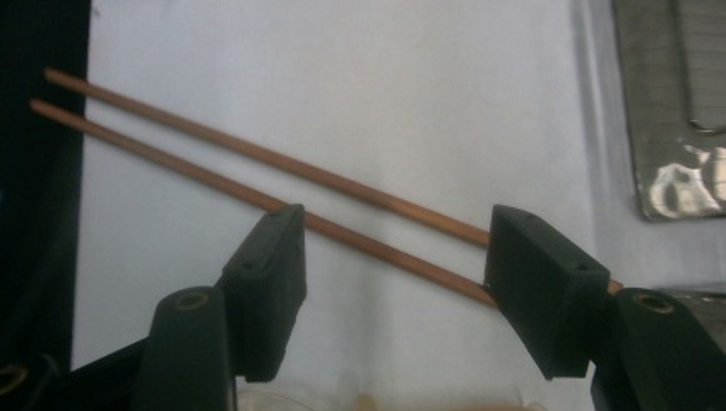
- By what amount is the spot at (531, 175) deeper than the spot at (81, 326) in centimetres? No need to be exact. Format: JSON
- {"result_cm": 4}
- Which of the spot at (96, 257) and the spot at (641, 160) is at the front, depth-wise? Format: JSON
- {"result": "spot at (96, 257)"}
- Tell me how far into the scene the spot at (345, 202) sits, measured from the camera. Give it in centimetres. No need to be exact. Format: JSON
- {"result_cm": 16}
- Answer this for the image: the spot at (338, 211) closer to the camera than the spot at (550, 53)? Format: JSON
- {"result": true}
- Between the spot at (81, 326) and the spot at (345, 202), what's the distance in centimetres? No need to be exact. Format: JSON
- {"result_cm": 11}
- Between the spot at (338, 211) and the spot at (531, 175), how far is it in centimetres? No need to be exact. Format: JSON
- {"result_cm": 9}
